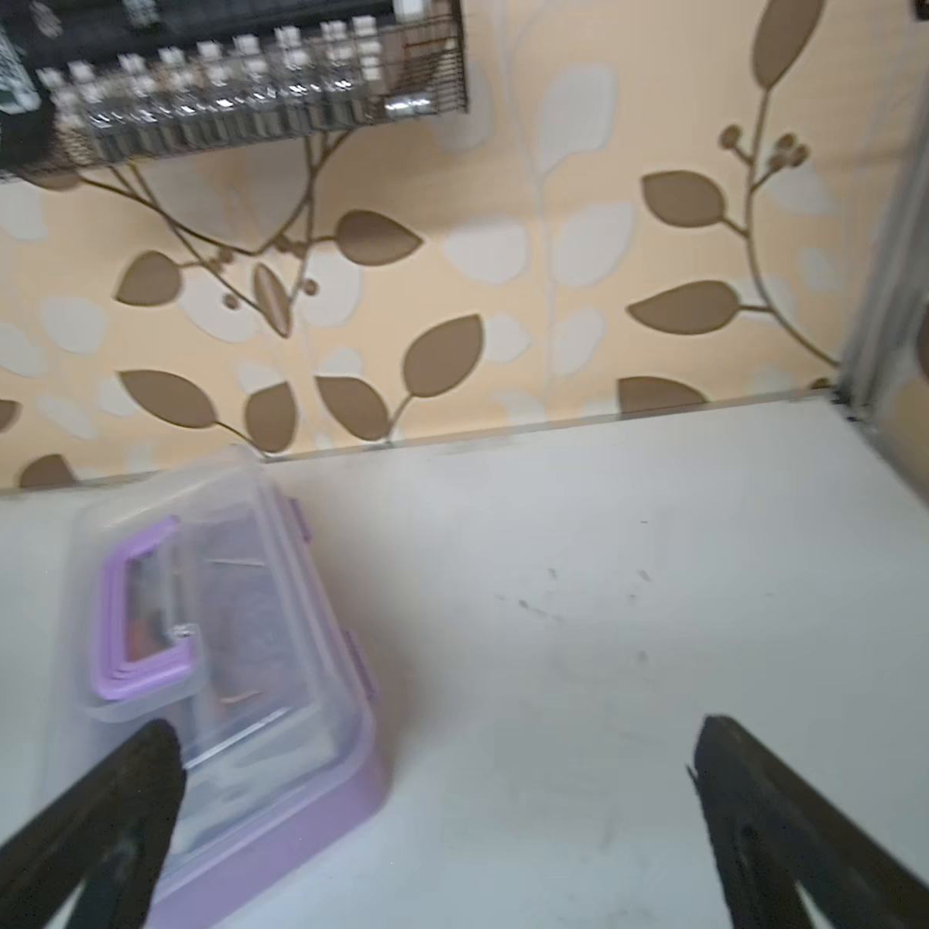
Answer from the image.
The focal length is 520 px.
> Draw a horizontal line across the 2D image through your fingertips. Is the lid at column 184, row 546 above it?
Yes.
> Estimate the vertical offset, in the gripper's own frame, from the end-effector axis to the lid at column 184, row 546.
The gripper should go 0.126 m down.
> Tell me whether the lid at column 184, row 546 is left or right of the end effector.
Hmm, left.
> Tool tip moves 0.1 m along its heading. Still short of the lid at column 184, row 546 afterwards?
Yes.
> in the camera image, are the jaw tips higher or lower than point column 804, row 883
In the camera image, the jaw tips appear higher than point column 804, row 883.
